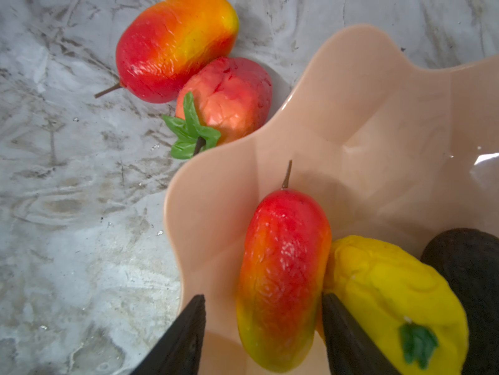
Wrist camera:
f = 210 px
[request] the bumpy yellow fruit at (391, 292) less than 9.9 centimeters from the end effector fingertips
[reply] Yes.
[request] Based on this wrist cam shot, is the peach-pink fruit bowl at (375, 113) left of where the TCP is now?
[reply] No.
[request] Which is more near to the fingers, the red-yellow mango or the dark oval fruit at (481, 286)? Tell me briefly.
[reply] The red-yellow mango is nearest.
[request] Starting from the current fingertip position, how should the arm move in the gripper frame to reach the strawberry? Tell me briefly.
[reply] Travel 2.0 centimeters left, 7.7 centimeters up and 5.7 centimeters forward.
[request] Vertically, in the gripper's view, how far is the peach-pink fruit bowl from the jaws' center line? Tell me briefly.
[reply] 6.9 centimeters up in the tool frame.
